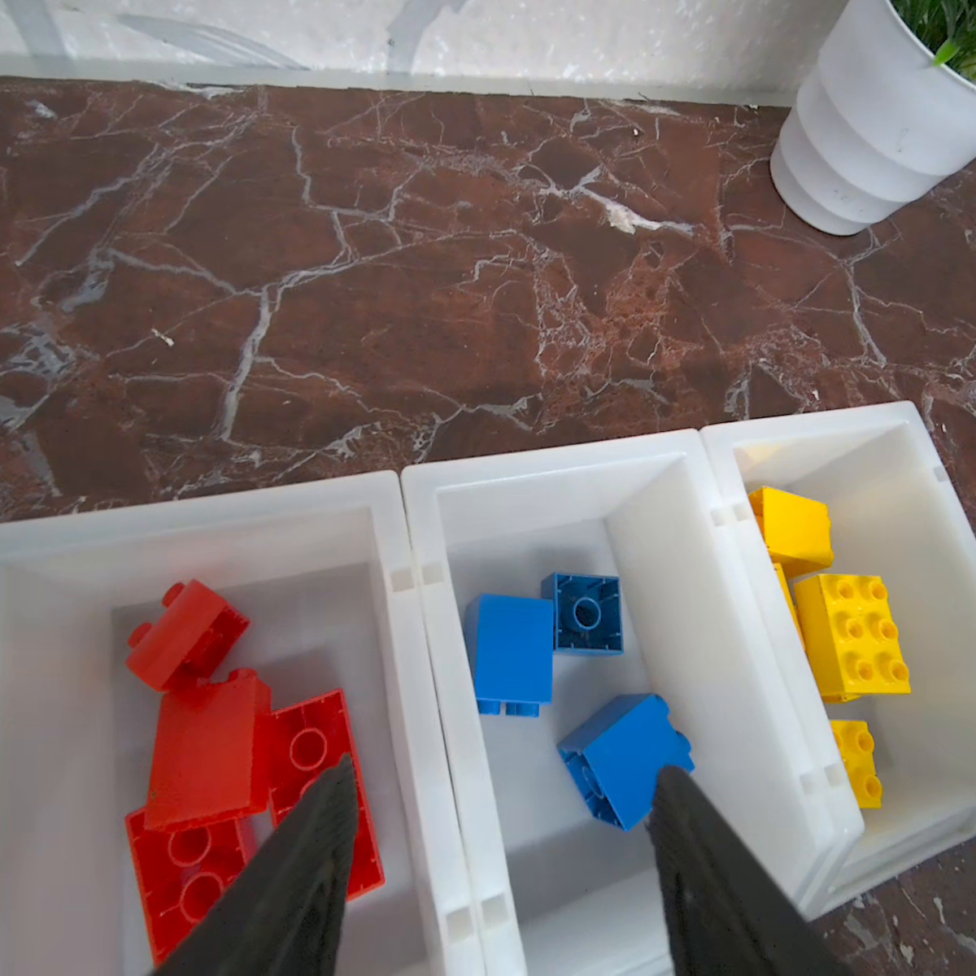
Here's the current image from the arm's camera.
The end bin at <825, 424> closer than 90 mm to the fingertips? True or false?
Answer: False
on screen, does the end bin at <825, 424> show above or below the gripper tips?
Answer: Above
